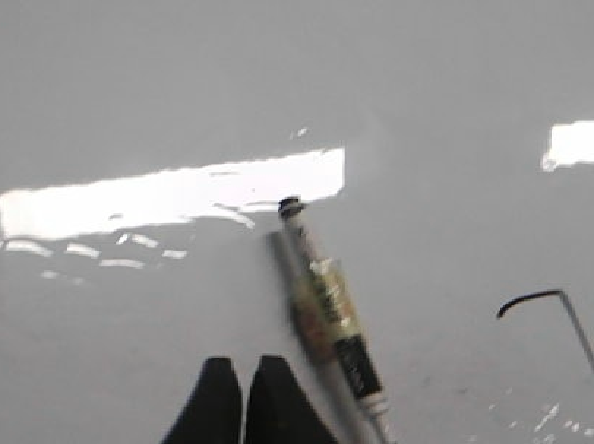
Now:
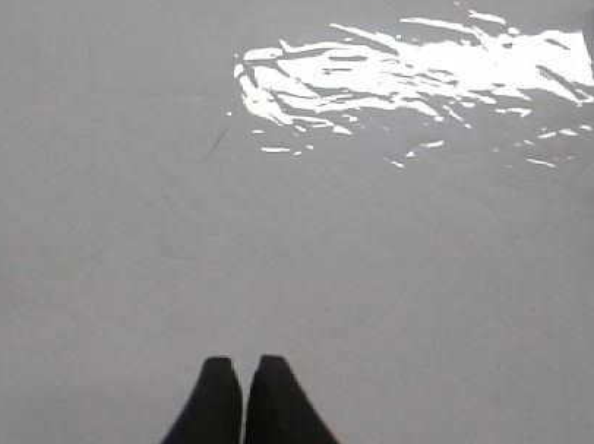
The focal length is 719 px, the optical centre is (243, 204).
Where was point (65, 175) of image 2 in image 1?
out of view
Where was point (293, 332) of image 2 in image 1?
out of view
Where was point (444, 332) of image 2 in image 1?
out of view
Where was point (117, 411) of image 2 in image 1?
out of view
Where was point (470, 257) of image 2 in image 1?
out of view
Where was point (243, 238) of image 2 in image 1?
out of view
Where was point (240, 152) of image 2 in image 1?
out of view
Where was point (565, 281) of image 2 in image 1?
out of view
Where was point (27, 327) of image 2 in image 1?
out of view
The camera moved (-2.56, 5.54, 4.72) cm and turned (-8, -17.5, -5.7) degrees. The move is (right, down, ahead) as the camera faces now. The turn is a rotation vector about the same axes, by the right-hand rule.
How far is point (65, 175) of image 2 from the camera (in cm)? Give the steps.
Same point in image 1: out of view, so can't triangulate
Depth ≈ 28.9 cm
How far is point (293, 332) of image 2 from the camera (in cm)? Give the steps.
Same point in image 1: out of view, so can't triangulate
Depth ≈ 27.3 cm
